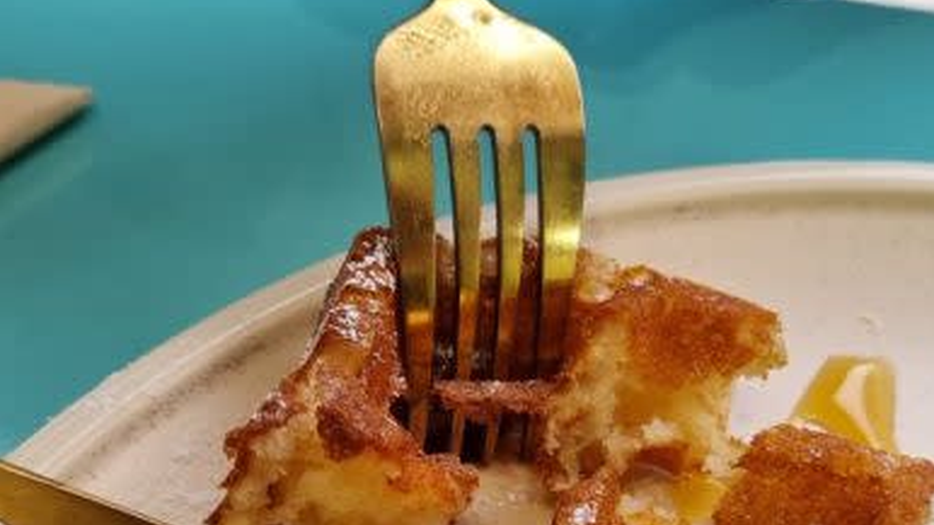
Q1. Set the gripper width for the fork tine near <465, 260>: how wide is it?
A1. Looks like 3 mm.

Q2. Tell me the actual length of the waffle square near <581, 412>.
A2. Probably 64 mm.

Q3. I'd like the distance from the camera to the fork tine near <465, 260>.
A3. It's roughly 284 mm from the lens.

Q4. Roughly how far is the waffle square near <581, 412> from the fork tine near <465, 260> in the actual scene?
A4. About 22 mm apart.

